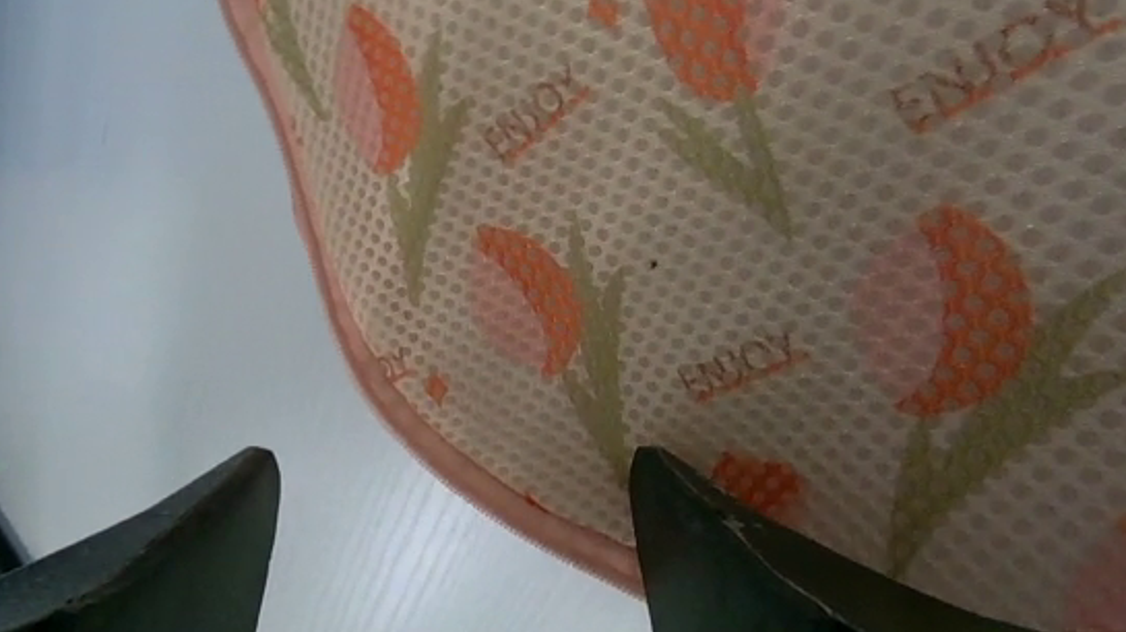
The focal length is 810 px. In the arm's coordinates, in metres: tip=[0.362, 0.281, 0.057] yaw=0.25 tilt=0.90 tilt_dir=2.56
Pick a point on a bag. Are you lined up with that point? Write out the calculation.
Bag: pixel (742, 162)
Spot straight below the gripper: (523, 432)
Offset right in the image ≈ 0.042 m
Offset up in the image ≈ 0.055 m
Image right, in the arm's axes = (cos(yaw), sin(yaw)) = (cos(0.25), sin(0.25)) = (0.969, 0.247)
Image up, in the arm's axes = (-sin(yaw), cos(yaw)) = (-0.247, 0.969)
Move = offset right · image right + offset up · image up = 0.042 · (0.969, 0.247) + 0.055 · (-0.247, 0.969) = (0.027, 0.064) m
Goal = tip + move = (0.362, 0.281) + (0.027, 0.064) = (0.389, 0.345) m
Distance to move = √(0.027² + 0.064²) = 0.069 m
Lined up (within 0.02 m)? 0.069 ≥ 0.02, so no
